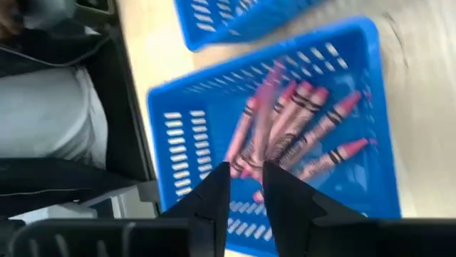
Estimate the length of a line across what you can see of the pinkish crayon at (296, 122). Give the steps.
Actual size ≈ 5.8 cm
Edge pixels: (268, 157), (325, 88)
Apparent size = √((325 − 268)² + (157 − 88)²) = 89 px
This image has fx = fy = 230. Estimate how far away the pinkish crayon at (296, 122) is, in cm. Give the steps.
Depth = focal length × actual size ÷ apparent size = 230 × 5.8 ÷ 89 = 15.0 cm
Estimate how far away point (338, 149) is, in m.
0.144
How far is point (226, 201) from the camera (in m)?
0.080
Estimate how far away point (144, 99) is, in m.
0.277
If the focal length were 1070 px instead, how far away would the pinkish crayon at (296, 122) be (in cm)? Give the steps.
Depth = focal length × actual size ÷ apparent size = 1070 × 5.8 ÷ 89 = 69.7 cm
